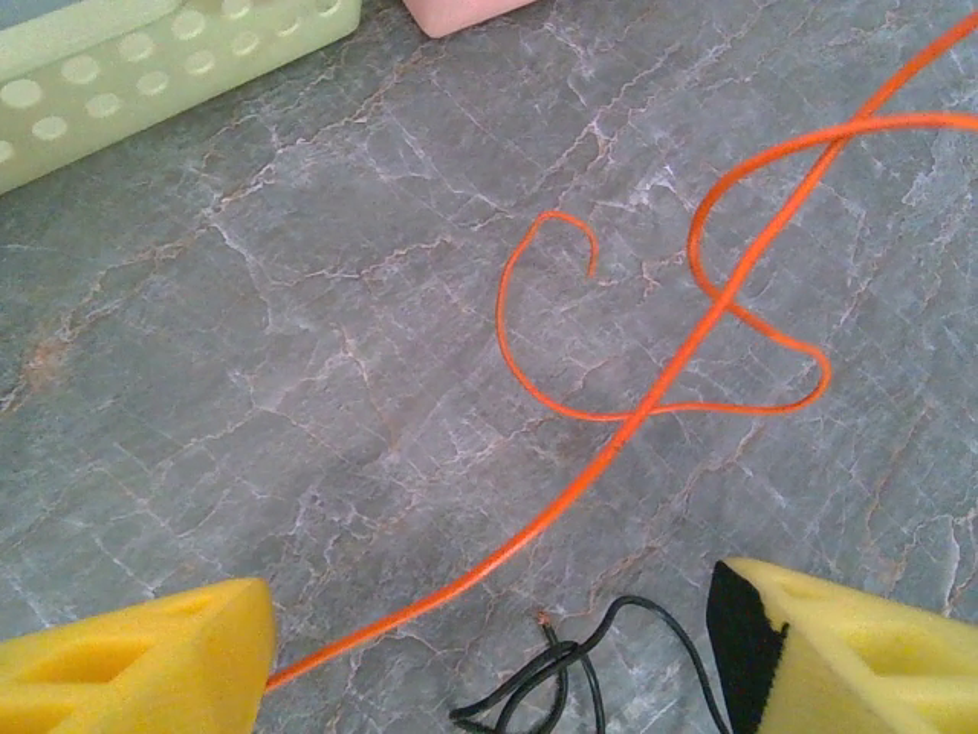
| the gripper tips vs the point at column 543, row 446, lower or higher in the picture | lower |
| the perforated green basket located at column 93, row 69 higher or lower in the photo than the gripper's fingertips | higher |
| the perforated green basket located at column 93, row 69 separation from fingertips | 161 mm |
